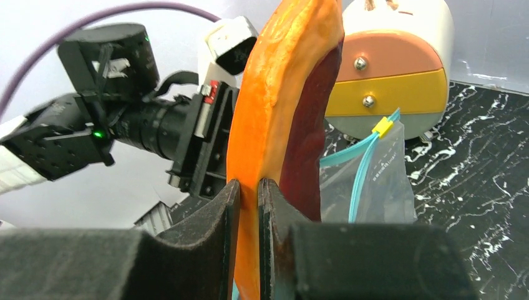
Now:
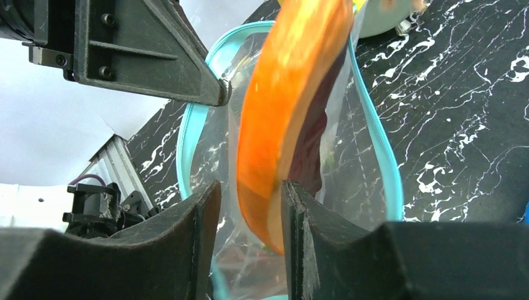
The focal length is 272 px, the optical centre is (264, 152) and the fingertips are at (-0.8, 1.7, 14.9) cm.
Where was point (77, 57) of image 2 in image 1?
[194, 180]
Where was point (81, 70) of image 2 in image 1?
[196, 190]
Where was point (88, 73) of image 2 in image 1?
[200, 192]
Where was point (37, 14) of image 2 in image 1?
[177, 153]
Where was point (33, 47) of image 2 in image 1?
[173, 176]
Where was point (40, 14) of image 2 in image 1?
[180, 153]
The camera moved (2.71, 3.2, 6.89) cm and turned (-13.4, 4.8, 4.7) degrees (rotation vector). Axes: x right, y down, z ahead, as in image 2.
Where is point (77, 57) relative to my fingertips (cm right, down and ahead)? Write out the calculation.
In image 1: (194, 180)
Lens distortion: small
Corrected for the turn = (194, 180) rotated by (13.4, -4.8, -4.7) degrees = (169, 123)
Disparity in x = 169 - 77 = 92 px
Pixels from centre = 169 - 264 = -95 px
Depth = (focal length × move right - pixels from centre × move ahead) / disparity = (272 × 2.71 - (-95) × 6.89) / 92 = (737.12 - (-654.55)) / 92 = 1391.67 / 92 = 15.1 cm
Right of the camera ≈ -10.6 cm
Down from the camera ≈ -5.4 cm
From the fingertips = (right, down, depth) - fingertips = (-10.6, -5.4, 15.1) - (-0.8, 1.7, 14.9) = (-9.8, -7.1, 0.2) cm
Would the fingertips close on that exact spot? no
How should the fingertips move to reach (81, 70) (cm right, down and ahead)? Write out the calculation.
In image 1: (196, 190)
Lens distortion: small
Corrected for the turn = (196, 190) rotated by (13.4, -4.8, -4.7) degrees = (173, 133)
Disparity in x = 173 - 81 = 92 px
Pixels from centre = 173 - 264 = -91 px
Depth = (focal length × move right - pixels from centre × move ahead) / disparity = (272 × 2.71 - (-91) × 6.89) / 92 = (737.12 - (-626.99)) / 92 = 1364.11 / 92 = 14.8 cm
Right of the camera = (x - centre x) × depth / focal length = (81 - 264) × 14.8 / 272 = -10.0 cm
Down from the camera = (y - centre y) × depth / focal length = (70 - 152) × 14.8 / 272 = -4.5 cm
From the fingertips = (right, down, depth) - fingertips = (-10.0, -4.5, 14.8) - (-0.8, 1.7, 14.9) = (-9.2, -6.2, -0.1) cm
Would the fingertips close on that exact spot? no
